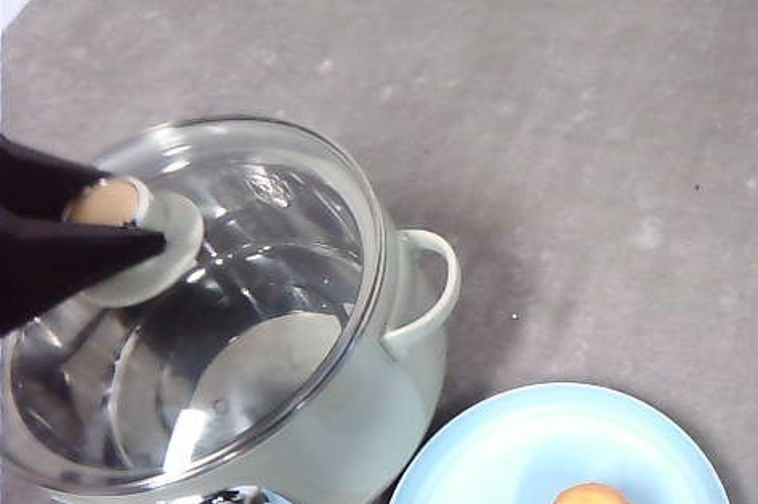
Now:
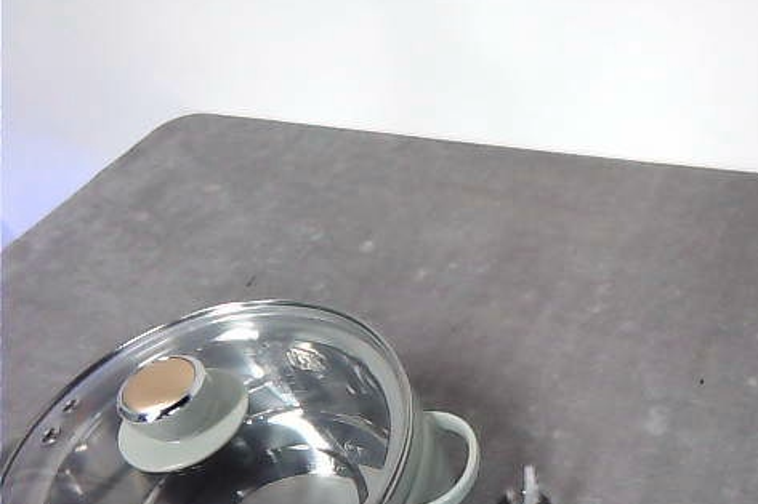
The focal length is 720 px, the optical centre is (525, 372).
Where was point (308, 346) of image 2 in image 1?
[266, 171]
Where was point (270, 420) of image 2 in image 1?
[240, 258]
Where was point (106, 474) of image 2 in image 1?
[79, 321]
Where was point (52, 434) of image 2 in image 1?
hidden
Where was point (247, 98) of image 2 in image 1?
out of view
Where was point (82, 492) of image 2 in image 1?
[57, 340]
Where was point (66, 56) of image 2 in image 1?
out of view
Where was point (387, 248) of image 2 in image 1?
[347, 67]
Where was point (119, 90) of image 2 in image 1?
out of view
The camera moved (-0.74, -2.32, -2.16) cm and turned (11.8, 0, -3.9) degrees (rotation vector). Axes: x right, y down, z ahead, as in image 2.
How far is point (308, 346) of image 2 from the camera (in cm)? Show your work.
Match in image 1: (266, 171)
Lens distortion: small
Without the rotation = (266, 171) rotated by (-11.8, 0, 3.9) degrees = (284, 308)
Shift in y = 308 - 346 = -38 px
Pixels from centre = 308 - 372 = -64 px
Depth = (focal length · move down - pixels from centre · move ahead) / shift = (720 · (-2.32) - (-64) · (-2.16)) / (-38) = (-1670.4 - 138.24) / (-38) = -1808.64 / (-38) = 47.6 cm
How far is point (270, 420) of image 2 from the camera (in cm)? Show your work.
Match in image 1: (240, 258)
Lens distortion: small
Without the rotation = (240, 258) rotated by (-11.8, 0, 3.9) degrees = (247, 388)
Shift in y = 388 - 420 = -32 px
Pixels from centre = 388 - 372 = 16 px
Depth = (focal length · move down - pixels from centre · move ahead) / shift = (720 · (-2.32) - 16 · (-2.16)) / (-32) = (-1670.4 - (-34.56)) / (-32) = -1635.84 / (-32) = 51.1 cm
